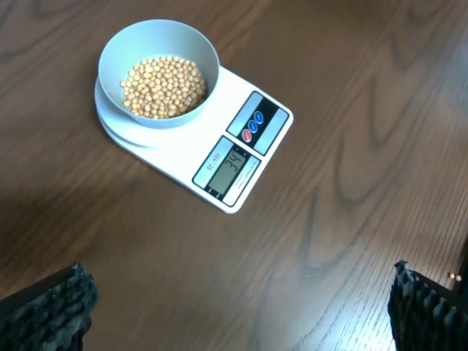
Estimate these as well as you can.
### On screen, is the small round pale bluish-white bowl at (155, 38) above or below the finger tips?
above

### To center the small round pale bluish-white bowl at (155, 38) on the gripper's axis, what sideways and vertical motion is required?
left: 3.9 in, up: 2.2 in

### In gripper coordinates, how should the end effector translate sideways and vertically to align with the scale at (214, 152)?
left: 1.4 in, down: 2.5 in

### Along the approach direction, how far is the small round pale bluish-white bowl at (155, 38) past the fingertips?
12.1 in

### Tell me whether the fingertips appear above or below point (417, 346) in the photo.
above

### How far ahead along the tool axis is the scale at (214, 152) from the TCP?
10.5 in

